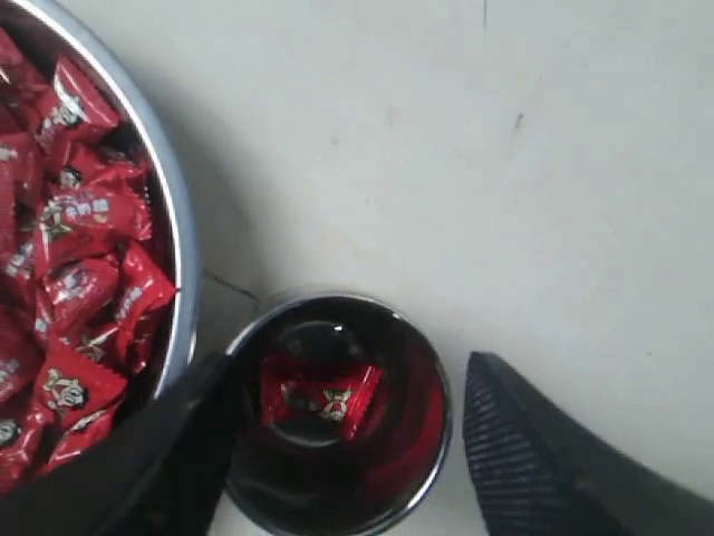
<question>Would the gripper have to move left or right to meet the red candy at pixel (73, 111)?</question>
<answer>left</answer>
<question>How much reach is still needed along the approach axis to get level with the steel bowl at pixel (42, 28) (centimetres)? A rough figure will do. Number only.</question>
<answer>11</answer>
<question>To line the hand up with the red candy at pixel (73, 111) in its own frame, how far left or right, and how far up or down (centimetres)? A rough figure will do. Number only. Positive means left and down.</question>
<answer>(10, -5)</answer>
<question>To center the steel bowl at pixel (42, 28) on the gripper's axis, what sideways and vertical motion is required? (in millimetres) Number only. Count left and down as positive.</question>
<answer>(106, -75)</answer>
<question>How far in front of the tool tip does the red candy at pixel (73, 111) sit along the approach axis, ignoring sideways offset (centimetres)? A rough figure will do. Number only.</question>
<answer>10</answer>
